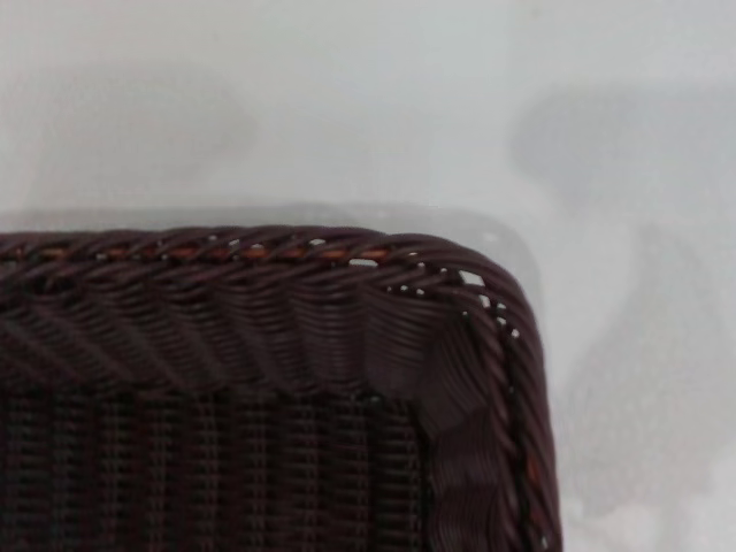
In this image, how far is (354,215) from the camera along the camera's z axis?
305 millimetres

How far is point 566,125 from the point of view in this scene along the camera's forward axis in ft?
0.99

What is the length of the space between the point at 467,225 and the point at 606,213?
0.06m

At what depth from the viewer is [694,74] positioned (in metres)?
0.30

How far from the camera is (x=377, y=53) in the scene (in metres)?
0.32

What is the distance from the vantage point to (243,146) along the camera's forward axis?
12.42 inches

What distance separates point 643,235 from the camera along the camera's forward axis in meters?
0.29

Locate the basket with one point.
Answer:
(346, 346)

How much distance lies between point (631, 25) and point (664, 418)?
0.544 feet

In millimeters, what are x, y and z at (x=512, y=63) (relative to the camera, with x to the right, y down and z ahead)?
(60, -95, 310)

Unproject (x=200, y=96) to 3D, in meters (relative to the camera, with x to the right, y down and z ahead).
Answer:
(-0.081, -0.084, 0.322)

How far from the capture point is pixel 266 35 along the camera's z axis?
32.5 centimetres

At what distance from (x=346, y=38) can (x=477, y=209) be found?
0.330ft

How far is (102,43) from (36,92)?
0.04 metres

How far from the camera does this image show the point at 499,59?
311mm
